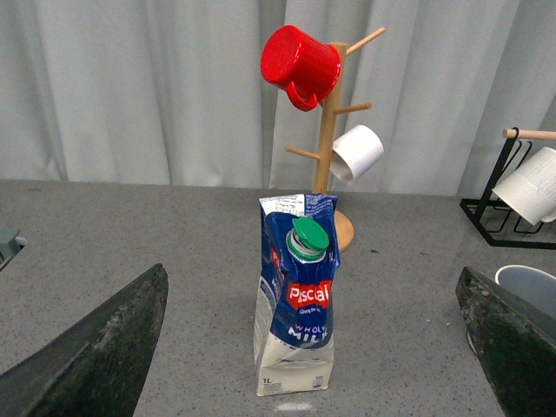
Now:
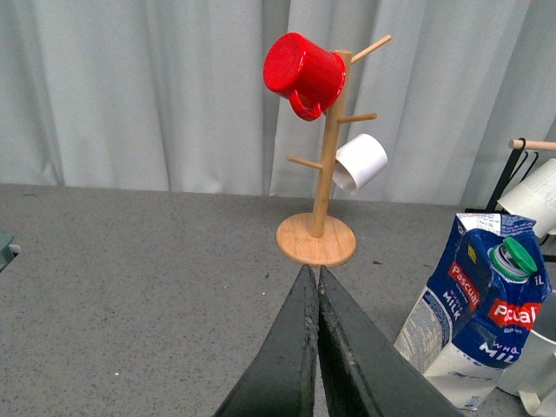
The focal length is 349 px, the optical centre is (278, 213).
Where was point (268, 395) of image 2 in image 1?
on the gripper
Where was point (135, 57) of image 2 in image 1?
[135, 53]
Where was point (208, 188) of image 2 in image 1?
[209, 181]
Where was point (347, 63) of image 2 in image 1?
[343, 55]
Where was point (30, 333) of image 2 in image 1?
[39, 319]
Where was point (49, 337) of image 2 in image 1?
[56, 323]
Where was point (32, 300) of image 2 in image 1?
[39, 289]
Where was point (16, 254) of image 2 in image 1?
[22, 246]
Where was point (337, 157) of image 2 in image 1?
[334, 148]
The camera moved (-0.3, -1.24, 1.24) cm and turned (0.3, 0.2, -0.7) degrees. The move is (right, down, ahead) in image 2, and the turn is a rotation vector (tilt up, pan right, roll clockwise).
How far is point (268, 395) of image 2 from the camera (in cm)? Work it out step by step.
In image 1: it moves with the camera, so can't triangulate
Depth by eye ≈ 5.7 cm
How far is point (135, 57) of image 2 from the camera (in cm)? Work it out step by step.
In image 1: (135, 53)
Lens distortion: small
Without the rotation = (135, 53) rotated by (-0.3, -0.2, 0.7) degrees = (136, 53)
Parallax in y = 53 - 57 = -4 px, too small to triangulate
Depth by eye ≈ 54.5 cm
